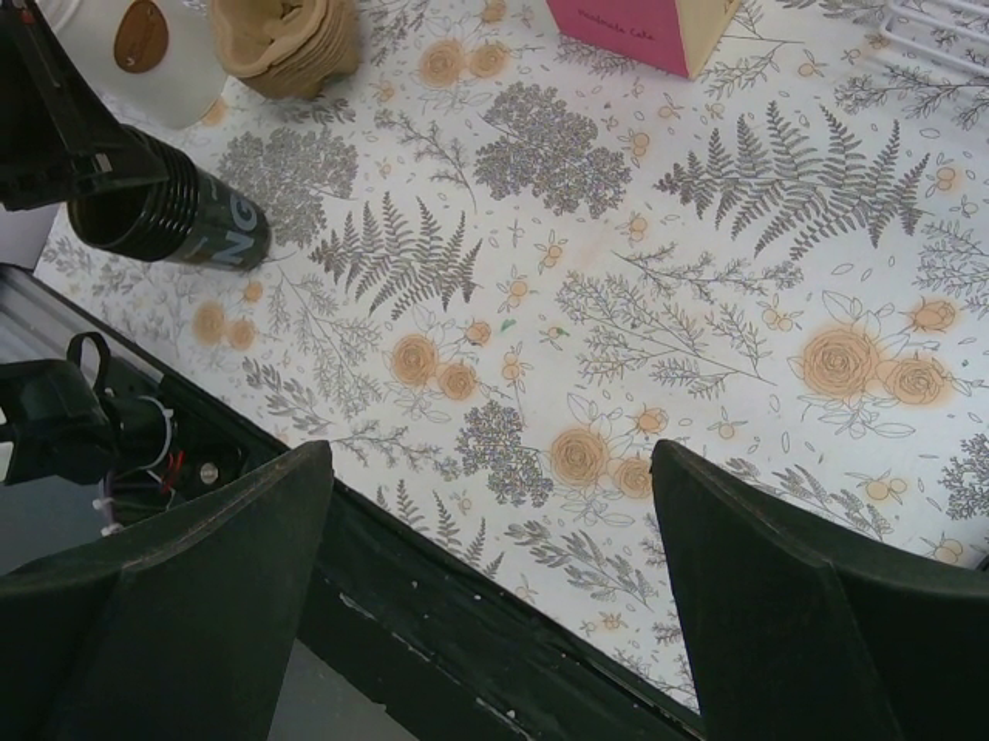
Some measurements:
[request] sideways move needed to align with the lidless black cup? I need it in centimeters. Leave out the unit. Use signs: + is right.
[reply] -22.1
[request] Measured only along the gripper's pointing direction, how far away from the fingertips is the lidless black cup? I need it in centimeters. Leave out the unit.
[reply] 28.7
